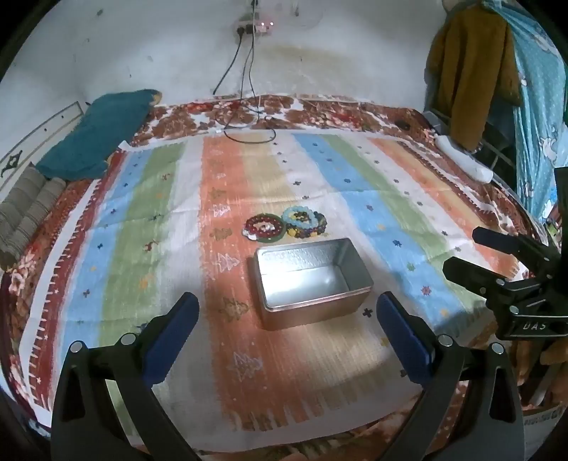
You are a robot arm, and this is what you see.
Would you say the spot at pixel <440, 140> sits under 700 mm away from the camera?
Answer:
Nope
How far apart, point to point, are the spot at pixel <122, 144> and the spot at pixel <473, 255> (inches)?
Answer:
45.3
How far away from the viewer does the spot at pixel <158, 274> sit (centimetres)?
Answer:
30.6
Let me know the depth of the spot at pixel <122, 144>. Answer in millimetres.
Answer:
574
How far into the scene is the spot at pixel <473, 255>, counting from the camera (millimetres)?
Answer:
407
